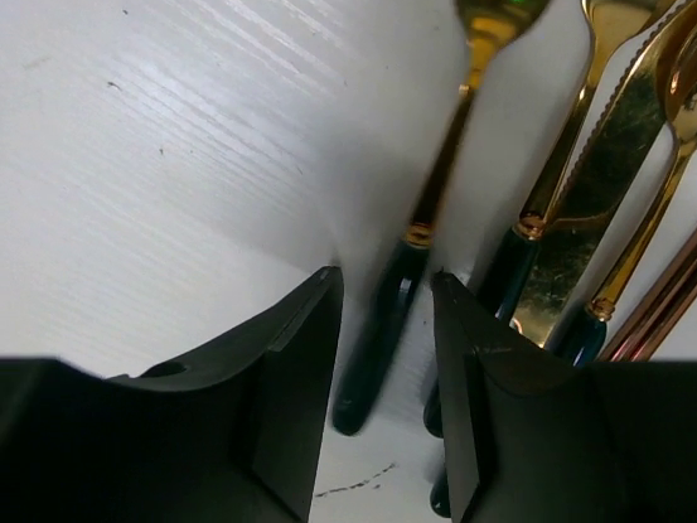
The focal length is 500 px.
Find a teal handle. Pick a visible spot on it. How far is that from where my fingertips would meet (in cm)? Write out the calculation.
Where the fingertips would meet: at (383, 280), depth ≈ 14.9 cm
Teal handle: at (373, 352), depth ≈ 15.6 cm
Ahead = object depth - fingertip depth = 15.6 - 14.9 = 0.7 cm
Right of the fingertips ≈ -0.3 cm
Down from the fingertips ≈ 2.3 cm
Straight-line distance = √(ahead² + right² + down²) = √(0.7² + (-0.3)² + 2.3²) = 2.4 cm
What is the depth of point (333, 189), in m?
0.135
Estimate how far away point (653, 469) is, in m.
0.030
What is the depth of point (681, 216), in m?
0.136
